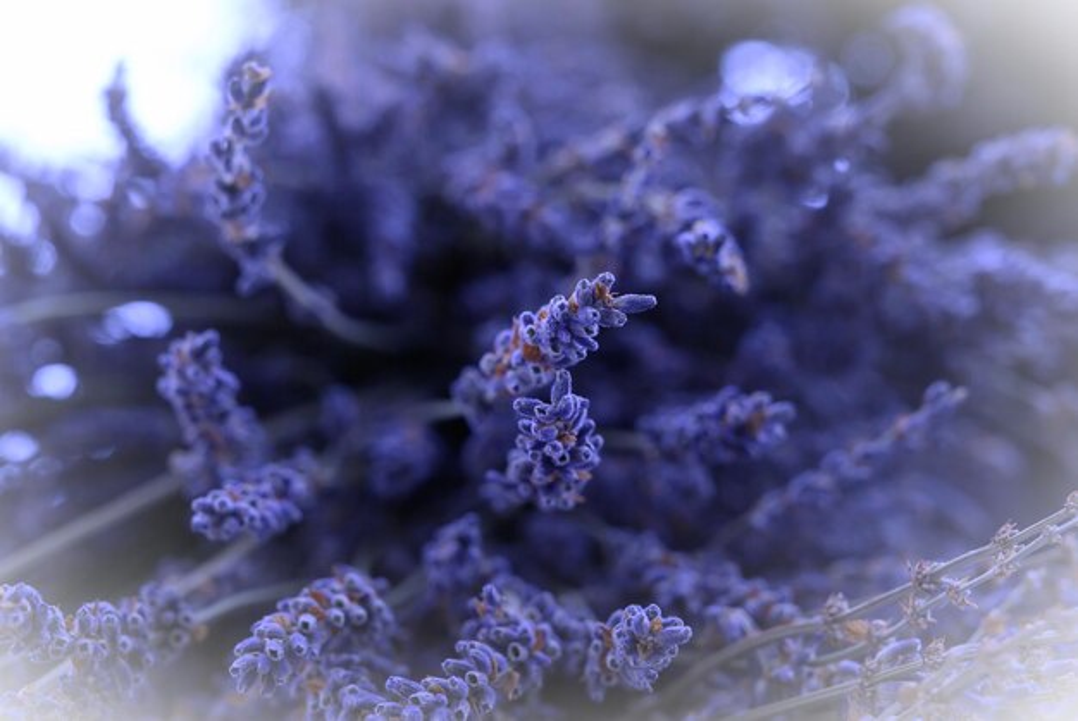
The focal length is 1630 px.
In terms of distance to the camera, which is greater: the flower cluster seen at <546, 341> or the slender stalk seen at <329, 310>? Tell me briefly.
the slender stalk

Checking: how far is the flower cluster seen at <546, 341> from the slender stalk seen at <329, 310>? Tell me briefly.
Roughly 10.6 cm.

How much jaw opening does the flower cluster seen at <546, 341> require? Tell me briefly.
I'd estimate 1.1 cm.

